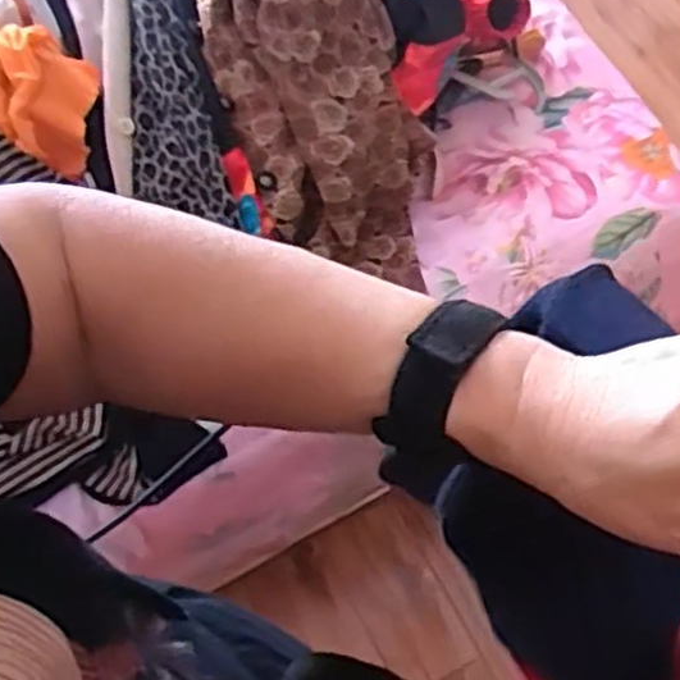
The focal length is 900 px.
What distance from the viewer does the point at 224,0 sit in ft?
2.838

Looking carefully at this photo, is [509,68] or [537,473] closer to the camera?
[537,473]

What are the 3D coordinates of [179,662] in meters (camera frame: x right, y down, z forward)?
(-0.068, 0.137, 0.387)

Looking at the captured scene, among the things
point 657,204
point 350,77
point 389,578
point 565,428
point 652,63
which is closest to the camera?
point 565,428

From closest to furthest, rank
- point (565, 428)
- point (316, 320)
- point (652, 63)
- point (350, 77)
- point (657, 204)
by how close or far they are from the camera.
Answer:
point (565, 428) < point (316, 320) < point (350, 77) < point (657, 204) < point (652, 63)

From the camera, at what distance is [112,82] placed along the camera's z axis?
0.886 meters

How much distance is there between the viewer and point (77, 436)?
825mm

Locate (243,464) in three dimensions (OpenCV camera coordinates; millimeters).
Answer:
(-95, 123, 901)

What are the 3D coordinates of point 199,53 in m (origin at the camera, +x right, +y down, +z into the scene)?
(-0.135, -0.276, 0.874)

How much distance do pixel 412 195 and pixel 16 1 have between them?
459 mm

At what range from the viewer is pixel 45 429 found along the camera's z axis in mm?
815

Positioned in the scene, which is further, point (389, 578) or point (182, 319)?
point (389, 578)

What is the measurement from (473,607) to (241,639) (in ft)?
2.793

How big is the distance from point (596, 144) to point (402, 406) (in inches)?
30.16

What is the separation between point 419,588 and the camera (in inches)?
50.48

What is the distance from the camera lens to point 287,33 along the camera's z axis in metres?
0.858

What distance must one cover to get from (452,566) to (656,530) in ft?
3.391

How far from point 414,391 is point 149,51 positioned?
2.221ft

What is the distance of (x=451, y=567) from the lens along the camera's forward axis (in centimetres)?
127.1

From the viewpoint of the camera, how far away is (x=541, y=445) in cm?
28.6

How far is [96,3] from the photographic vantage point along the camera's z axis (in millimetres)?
897

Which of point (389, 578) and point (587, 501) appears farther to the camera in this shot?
point (389, 578)

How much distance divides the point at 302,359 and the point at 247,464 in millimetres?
604
